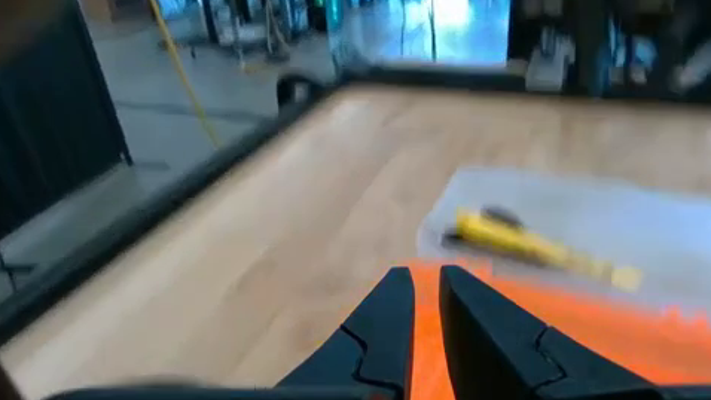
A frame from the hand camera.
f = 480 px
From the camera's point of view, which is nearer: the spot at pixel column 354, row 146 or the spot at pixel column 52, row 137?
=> spot at pixel column 354, row 146
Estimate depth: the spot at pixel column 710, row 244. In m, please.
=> 0.37
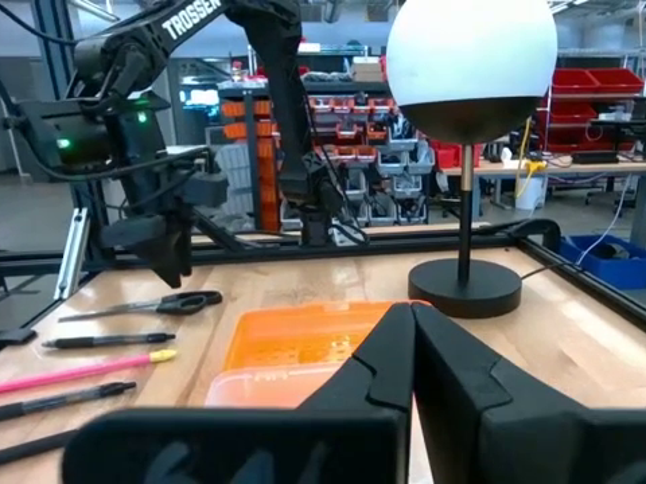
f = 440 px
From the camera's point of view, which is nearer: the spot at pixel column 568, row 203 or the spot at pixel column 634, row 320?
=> spot at pixel column 634, row 320
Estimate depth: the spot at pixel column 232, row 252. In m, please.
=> 0.73
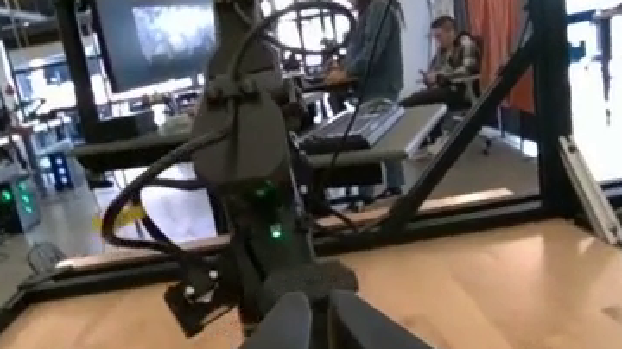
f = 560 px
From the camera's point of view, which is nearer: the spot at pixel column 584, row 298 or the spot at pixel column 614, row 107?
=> spot at pixel column 584, row 298
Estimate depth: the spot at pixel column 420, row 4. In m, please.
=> 4.41
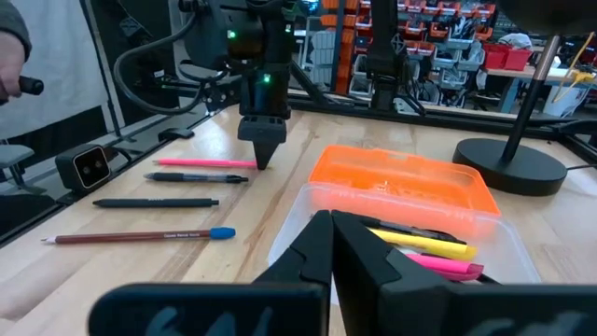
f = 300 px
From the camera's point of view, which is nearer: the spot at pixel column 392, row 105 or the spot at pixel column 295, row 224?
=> spot at pixel column 295, row 224
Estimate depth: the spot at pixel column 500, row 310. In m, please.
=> 0.04
